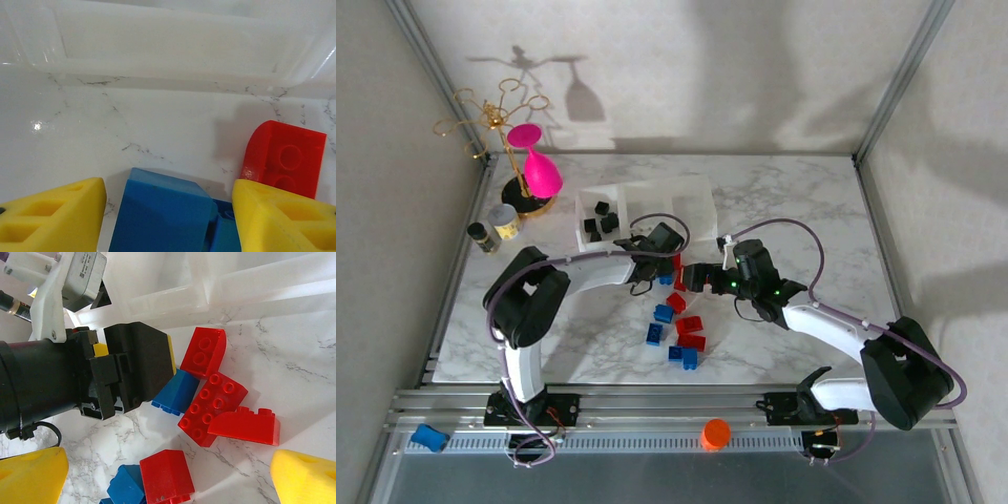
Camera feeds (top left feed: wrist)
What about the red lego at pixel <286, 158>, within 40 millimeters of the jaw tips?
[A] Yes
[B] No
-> B
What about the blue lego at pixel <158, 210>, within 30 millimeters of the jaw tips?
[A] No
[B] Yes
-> B
